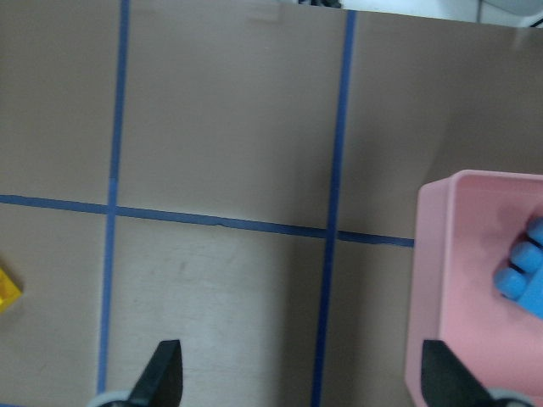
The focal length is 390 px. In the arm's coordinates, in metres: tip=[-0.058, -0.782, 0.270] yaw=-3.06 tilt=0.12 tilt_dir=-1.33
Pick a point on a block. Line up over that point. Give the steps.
Block: at (10, 292)
Going straight down, the gripper lands at: (292, 257)
Offset right in the image: about -0.309 m
Offset up in the image: about -0.034 m
Image right, in the arm's axes = (cos(yaw), sin(yaw)) = (cos(-3.06), sin(-3.06)) = (-0.997, -0.082)
Image up, in the arm's axes = (-sin(yaw), cos(yaw)) = (0.082, -0.997)
Move = offset right * image right + offset up * image up = -0.309 * (-0.997, -0.082) + (-0.034) * (0.082, -0.997) = (0.305, 0.059) m
Goal = tip + move = (-0.058, -0.782) + (0.305, 0.059) = (0.247, -0.723) m
Length of the move = sqrt(0.305^2 + 0.059^2) = 0.311 m
Lined up to begin with (within 0.02 m)? 0.311 >= 0.02, so no
